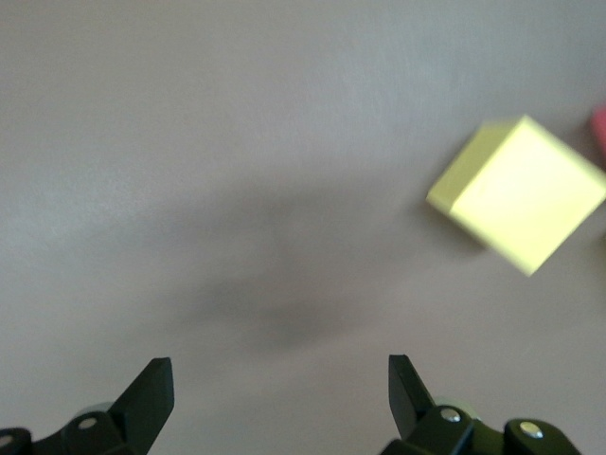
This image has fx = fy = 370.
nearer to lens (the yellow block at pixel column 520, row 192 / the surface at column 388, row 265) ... The yellow block at pixel column 520, row 192
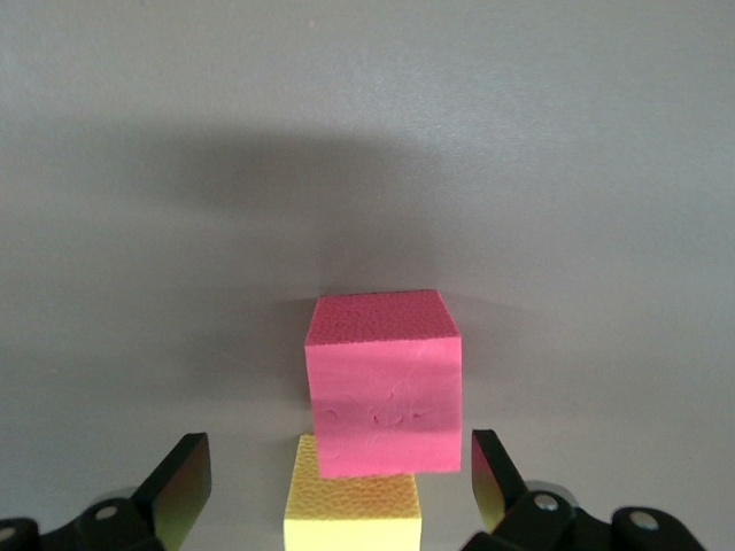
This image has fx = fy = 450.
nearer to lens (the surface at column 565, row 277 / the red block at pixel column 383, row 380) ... The red block at pixel column 383, row 380
